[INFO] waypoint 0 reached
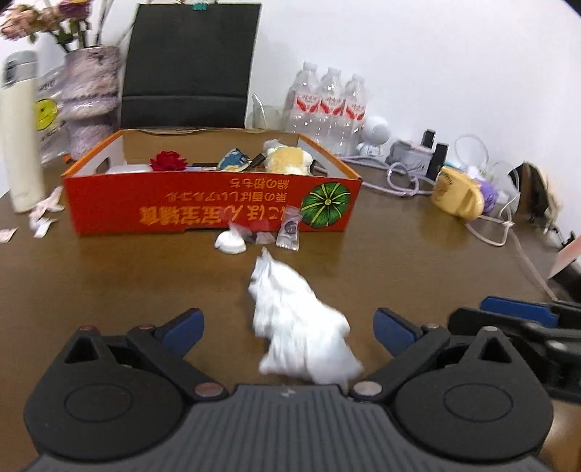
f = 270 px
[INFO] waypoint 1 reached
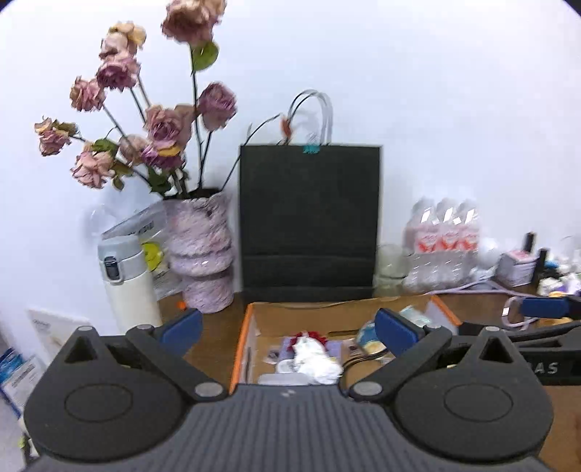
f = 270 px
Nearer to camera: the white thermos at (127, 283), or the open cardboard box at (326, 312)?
the white thermos
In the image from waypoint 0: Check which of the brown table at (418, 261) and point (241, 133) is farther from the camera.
point (241, 133)
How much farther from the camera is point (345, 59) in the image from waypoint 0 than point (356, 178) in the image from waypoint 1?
4.0 inches
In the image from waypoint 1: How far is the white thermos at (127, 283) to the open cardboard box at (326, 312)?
approx. 12.4 inches
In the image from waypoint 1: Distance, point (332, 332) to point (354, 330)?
approx. 1.6 inches
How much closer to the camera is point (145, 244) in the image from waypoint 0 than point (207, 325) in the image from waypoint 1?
9.8 inches
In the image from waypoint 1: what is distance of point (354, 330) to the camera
approx. 18.3 inches
